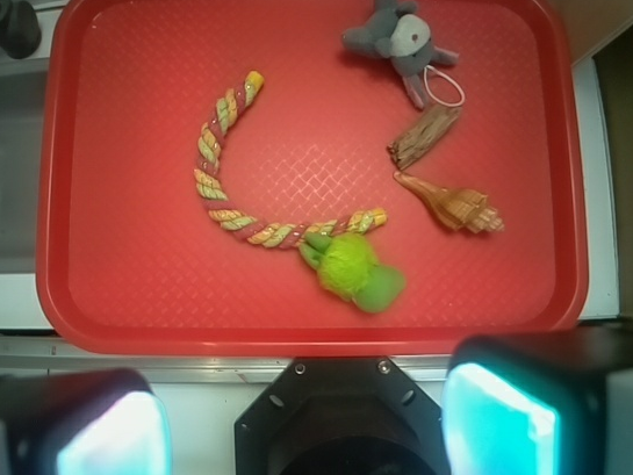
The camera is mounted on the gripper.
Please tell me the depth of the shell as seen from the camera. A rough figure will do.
27 centimeters
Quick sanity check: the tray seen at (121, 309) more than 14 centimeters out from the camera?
Yep
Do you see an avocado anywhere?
Nope
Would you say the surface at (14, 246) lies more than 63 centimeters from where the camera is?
Nope
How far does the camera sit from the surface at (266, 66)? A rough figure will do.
30 centimeters
